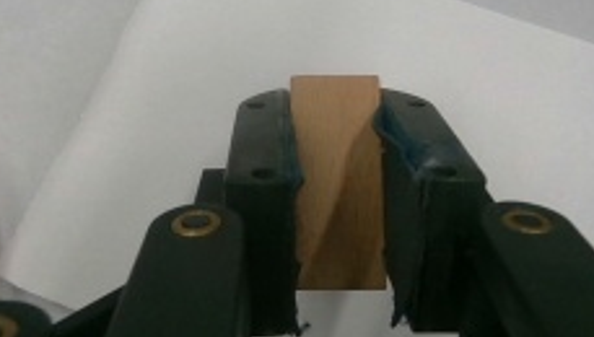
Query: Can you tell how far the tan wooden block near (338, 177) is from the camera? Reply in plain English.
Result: The picture puts the tan wooden block near (338, 177) at a depth of 10.1 cm.
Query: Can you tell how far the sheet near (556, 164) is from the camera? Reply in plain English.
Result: The picture puts the sheet near (556, 164) at a depth of 12.7 cm.
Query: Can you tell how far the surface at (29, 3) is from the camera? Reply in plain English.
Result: The picture puts the surface at (29, 3) at a depth of 14.1 cm.
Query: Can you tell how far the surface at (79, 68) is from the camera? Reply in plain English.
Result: The picture puts the surface at (79, 68) at a depth of 13.7 cm.
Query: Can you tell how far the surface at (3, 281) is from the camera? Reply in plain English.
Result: The picture puts the surface at (3, 281) at a depth of 12.4 cm.
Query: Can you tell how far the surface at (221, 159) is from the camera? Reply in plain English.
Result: The picture puts the surface at (221, 159) at a depth of 13.0 cm.
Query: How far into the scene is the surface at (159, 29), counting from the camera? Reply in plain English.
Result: The surface at (159, 29) has a depth from the camera of 13.8 cm.
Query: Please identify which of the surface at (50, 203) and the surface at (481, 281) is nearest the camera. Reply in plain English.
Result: Weighing the surface at (50, 203) against the surface at (481, 281) for camera distance, the nearer is the surface at (481, 281).
